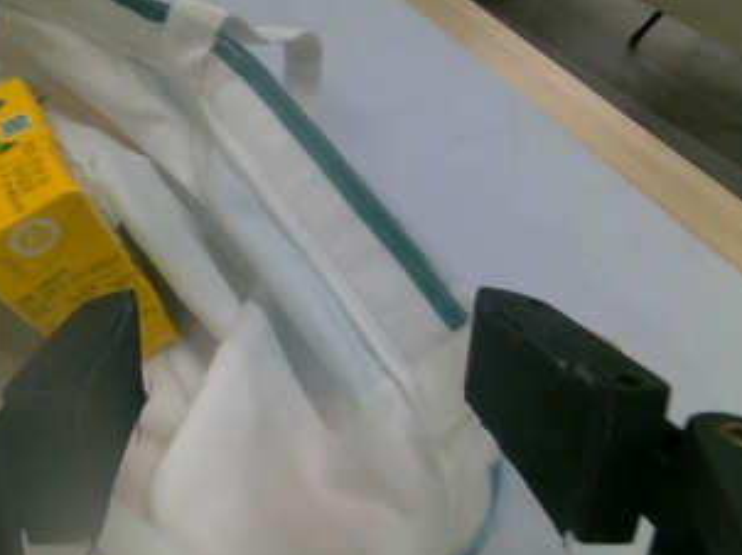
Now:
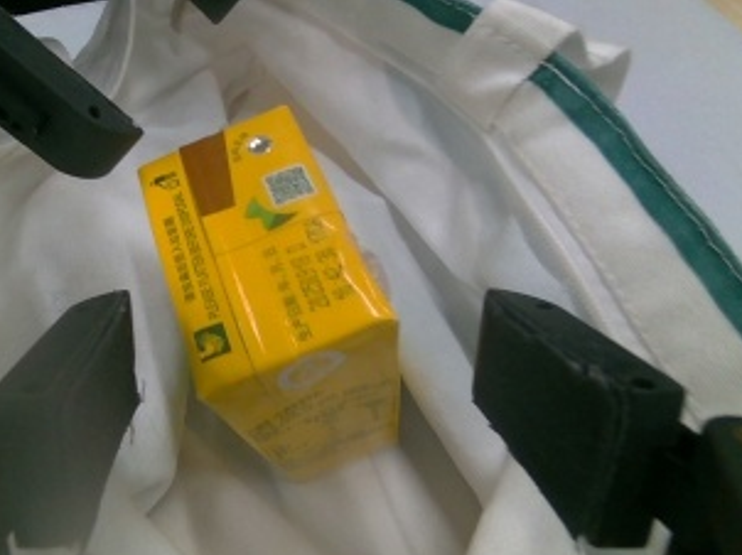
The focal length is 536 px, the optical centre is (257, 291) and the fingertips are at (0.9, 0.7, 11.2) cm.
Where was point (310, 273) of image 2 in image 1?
[24, 173]
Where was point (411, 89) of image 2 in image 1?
[150, 72]
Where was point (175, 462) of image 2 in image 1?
out of view
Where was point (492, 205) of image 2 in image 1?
[207, 142]
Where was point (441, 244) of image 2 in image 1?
[188, 182]
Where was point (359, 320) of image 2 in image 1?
[56, 193]
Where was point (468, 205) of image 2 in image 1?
[198, 148]
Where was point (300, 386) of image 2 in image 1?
[36, 255]
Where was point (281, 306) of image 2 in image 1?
[5, 196]
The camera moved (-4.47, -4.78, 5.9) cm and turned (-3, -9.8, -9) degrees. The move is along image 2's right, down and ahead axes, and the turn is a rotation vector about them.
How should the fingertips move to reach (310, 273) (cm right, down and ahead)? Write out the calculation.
In image 1: (24, 173)
Lens distortion: small
With the camera's turn undone = (24, 173) rotated by (3, 9.8, 9) degrees = (146, 124)
Disparity in x = 146 - 310 = -164 px
Pixels from centre = 146 - 257 = -111 px
Depth = (focal length * move right - pixels from centre * move ahead) / disparity = (536 * (-4.47) - (-111) * 5.9) / (-164) = (-2395.92 - (-654.9)) / (-164) = -1741.02 / (-164) = 10.6 cm
Right of the camera = (x - centre x) * depth / focal length = (310 - 257) * 10.6 / 536 = 1.0 cm
Down from the camera = (y - centre y) * depth / focal length = (273 - 291) * 10.6 / 536 = -0.4 cm
From the fingertips = (right, down, depth) - fingertips = (1.0, -0.4, 10.6) - (0.9, 0.7, 11.2) = (0.1, -1.1, -0.6) cm
Between the fingers? maybe
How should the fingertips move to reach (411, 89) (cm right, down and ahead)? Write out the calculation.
In image 1: (150, 72)
Lens distortion: small
With the camera's turn undone = (150, 72) rotated by (3, 9.8, 9) degrees = (279, 35)
Disparity in x = 279 - 411 = -132 px
Pixels from centre = 279 - 257 = 22 px
Depth = (focal length * move right - pixels from centre * move ahead) / disparity = (536 * (-4.47) - 22 * 5.9) / (-132) = (-2395.92 - 129.8) / (-132) = -2525.72 / (-132) = 19.1 cm
Right of the camera = (x - centre x) * depth / focal length = (411 - 257) * 19.1 / 536 = 5.5 cm
Down from the camera = (y - centre y) * depth / focal length = (89 - 291) * 19.1 / 536 = -7.2 cm
From the fingertips = (right, down, depth) - fingertips = (5.5, -7.2, 19.1) - (0.9, 0.7, 11.2) = (4.6, -7.9, 7.9) cm
Between the fingers? no
